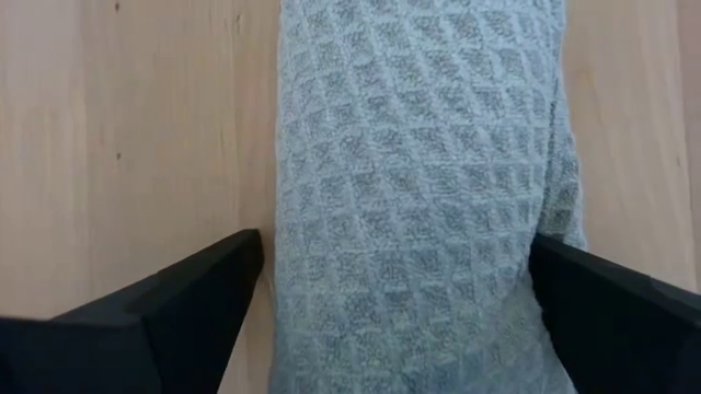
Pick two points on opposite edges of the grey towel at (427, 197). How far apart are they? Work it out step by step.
Actual size: about 8.0 cm
Endpoints: (278, 197), (579, 197)
Size in the image = 579 - 278 = 301 px
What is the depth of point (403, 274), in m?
0.075
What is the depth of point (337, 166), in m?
0.077
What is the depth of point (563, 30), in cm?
9.7
